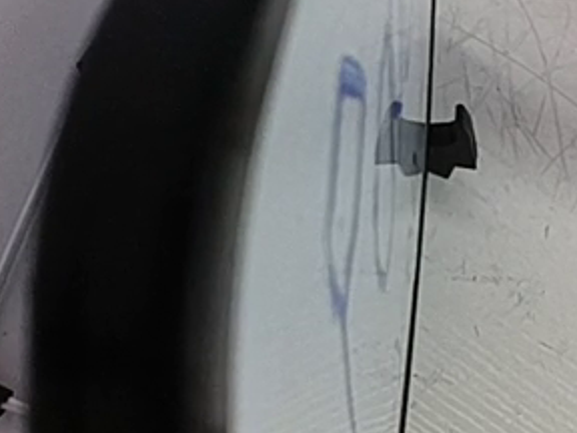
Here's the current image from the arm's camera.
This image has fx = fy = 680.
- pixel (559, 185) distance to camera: 13 in.
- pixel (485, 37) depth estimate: 14 in.
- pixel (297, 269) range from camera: 9 in.
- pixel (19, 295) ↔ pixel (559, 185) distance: 10 in.
